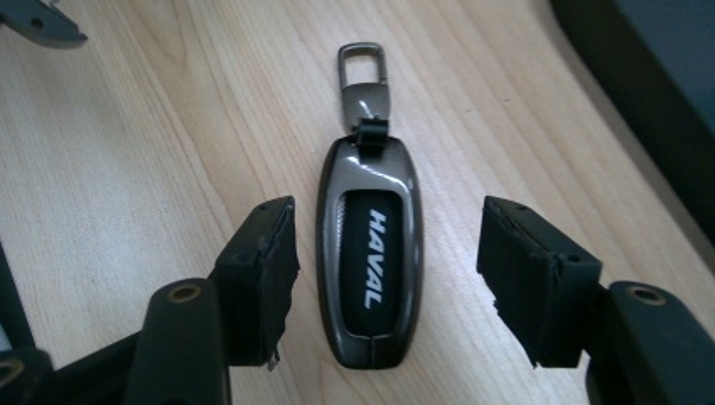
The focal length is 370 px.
Question: I need the actual distance from the key fob at <368, 253> to the spot at pixel <383, 19>, not the on-screen one. Say it as you would aloud.
Answer: Eleven centimetres.

Question: Compute the norm of the vector from the spot at pixel <518, 206> to the spot at pixel <397, 110>. Say it as you would aloud.
Answer: Nine centimetres.

Question: What is the direct line distance between the spot at pixel <420, 319> and the spot at pixel <88, 169>? Say it as you would aloud.
Answer: Sixteen centimetres.

Question: Which has the lower depth value, the key fob at <368, 253> or the spot at pixel <397, 110>?
Answer: The key fob at <368, 253>.

